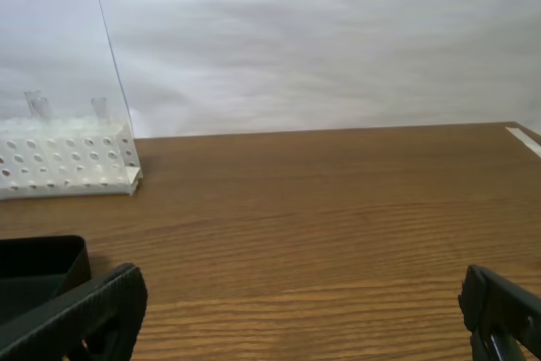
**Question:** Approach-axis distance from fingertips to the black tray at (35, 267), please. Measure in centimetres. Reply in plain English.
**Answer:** In the pointing direction, the distance still to close between the jaws and the black tray at (35, 267) is 16 cm.

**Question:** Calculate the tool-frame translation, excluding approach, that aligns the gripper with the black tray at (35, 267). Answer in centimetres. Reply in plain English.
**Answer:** Aligning the claw with the black tray at (35, 267) in gripper coordinates takes 26 cm left and 15 cm down.

